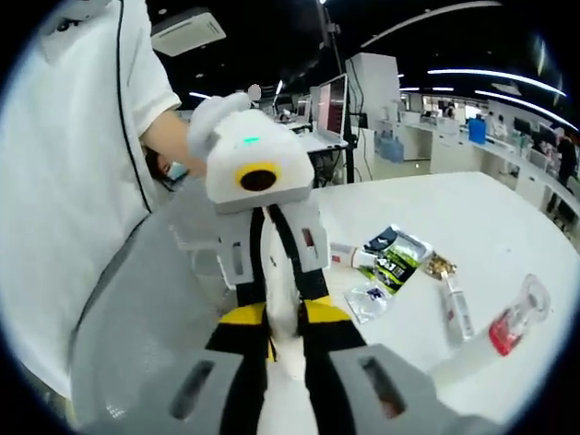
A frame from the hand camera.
Query: What distance is the point at (311, 185) from the camera at? Use centimeters. Roughly is fine.
Result: 14
Query: The point at (177, 182) and the point at (219, 228): which of them is farther from the lens?
Result: point at (177, 182)
Query: Distance of the point at (247, 99) from the lens? Use centimeters. Roughly is fine.
Result: 12
